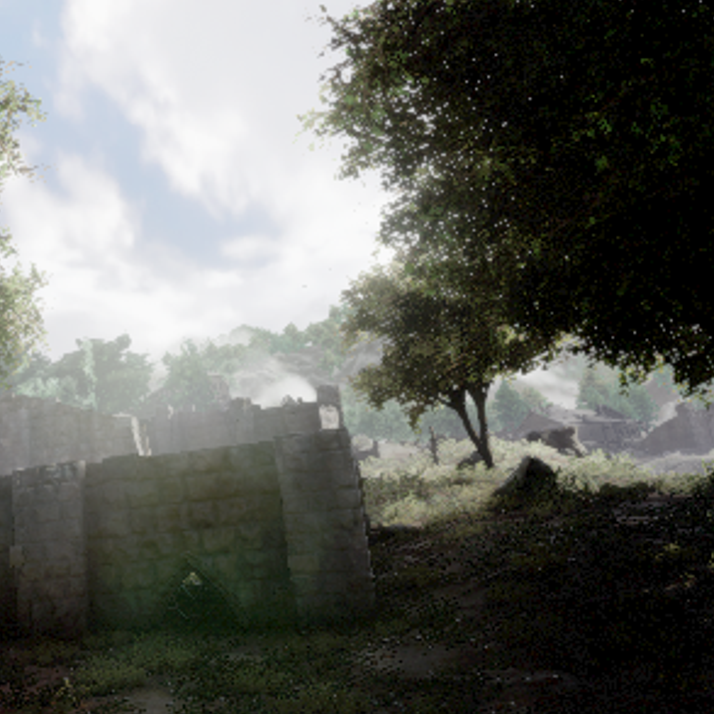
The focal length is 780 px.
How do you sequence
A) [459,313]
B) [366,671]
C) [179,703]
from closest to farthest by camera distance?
[179,703]
[366,671]
[459,313]

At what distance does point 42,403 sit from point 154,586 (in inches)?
929

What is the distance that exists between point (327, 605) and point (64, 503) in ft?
16.3

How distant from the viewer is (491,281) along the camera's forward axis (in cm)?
1155

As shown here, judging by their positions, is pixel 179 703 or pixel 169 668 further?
pixel 169 668

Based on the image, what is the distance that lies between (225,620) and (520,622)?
5084 mm

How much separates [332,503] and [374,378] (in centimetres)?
2081

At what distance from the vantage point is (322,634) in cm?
1280

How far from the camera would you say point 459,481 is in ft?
95.5

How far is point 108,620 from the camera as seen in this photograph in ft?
44.9

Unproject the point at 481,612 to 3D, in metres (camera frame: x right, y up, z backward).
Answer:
(1.71, -3.80, -12.77)

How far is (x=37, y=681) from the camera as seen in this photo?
10.5 m

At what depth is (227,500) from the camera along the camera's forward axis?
46.3 ft

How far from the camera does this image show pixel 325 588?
13501 millimetres

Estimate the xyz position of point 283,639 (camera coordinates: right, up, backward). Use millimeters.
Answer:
(-1240, -4379, -12603)

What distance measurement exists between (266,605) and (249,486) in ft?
6.60

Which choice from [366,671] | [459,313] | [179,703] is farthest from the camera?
[459,313]

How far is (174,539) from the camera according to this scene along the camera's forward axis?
550 inches

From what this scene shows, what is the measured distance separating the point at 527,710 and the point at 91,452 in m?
28.5

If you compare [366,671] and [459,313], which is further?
[459,313]

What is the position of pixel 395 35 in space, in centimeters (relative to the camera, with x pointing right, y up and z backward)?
(32, 296, -718)

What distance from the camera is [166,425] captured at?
42.8m
